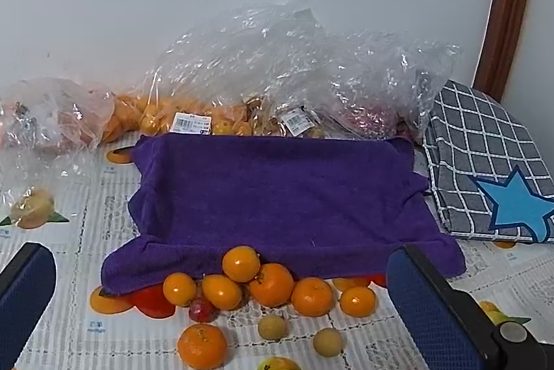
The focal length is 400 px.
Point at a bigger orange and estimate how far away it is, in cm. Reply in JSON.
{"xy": [273, 284], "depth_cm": 34.8}
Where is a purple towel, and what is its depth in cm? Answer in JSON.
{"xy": [324, 208], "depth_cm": 47.7}
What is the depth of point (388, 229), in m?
0.442
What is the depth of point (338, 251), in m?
0.378
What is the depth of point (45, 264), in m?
0.101
